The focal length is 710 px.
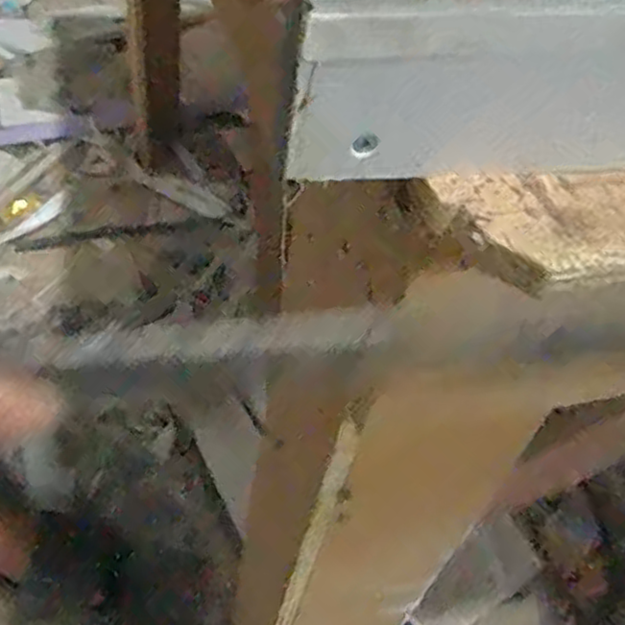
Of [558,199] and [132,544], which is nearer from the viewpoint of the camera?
[558,199]

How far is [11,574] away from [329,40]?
0.908 metres

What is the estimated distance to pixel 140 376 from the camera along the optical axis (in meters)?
1.082

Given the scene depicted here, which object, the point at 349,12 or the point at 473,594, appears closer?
the point at 349,12

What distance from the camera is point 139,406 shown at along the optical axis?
106.2 cm

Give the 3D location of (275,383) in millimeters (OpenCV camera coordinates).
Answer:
(-60, 108, 1104)

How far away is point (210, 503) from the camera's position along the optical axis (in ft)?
3.355

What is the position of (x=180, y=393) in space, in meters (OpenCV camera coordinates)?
(-0.204, 0.122, 1.081)

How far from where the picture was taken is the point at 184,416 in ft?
3.514

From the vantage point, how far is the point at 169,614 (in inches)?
36.30

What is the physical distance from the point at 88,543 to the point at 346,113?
0.899 metres

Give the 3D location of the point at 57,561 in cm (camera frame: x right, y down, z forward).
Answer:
(-33.5, 32.5, 92.1)

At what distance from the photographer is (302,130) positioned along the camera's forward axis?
0.628 feet

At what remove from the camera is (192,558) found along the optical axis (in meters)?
0.977

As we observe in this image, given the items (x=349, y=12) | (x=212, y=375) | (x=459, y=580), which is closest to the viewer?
(x=349, y=12)

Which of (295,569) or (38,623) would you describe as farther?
(38,623)

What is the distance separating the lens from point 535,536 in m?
0.989

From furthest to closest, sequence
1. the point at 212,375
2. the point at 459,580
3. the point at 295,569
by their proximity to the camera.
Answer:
the point at 212,375 > the point at 459,580 > the point at 295,569

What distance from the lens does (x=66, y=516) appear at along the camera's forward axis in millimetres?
962

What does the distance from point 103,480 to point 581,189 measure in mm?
914

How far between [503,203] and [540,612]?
87.4cm

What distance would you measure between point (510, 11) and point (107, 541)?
36.78 inches

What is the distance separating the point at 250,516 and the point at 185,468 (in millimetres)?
116
